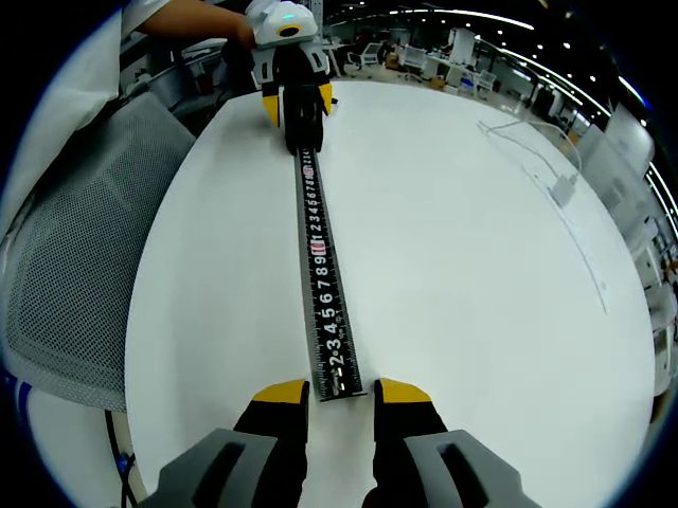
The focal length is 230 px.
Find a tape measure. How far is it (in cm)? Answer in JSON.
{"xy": [328, 325], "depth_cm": 13.7}
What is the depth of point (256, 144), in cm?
25.1
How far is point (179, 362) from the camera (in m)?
0.125
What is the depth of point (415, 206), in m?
0.200
